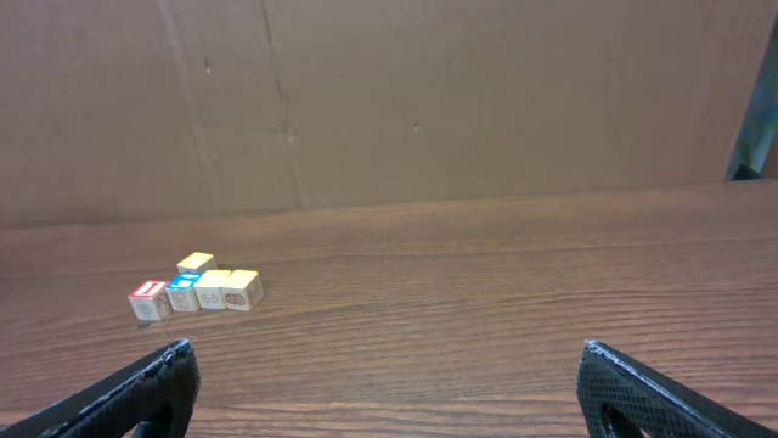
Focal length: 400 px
fingertips to the cube at (150,302) along approach axis:
26 centimeters
the cube at (150,302) lateral offset from jaws:
left: 25 centimeters
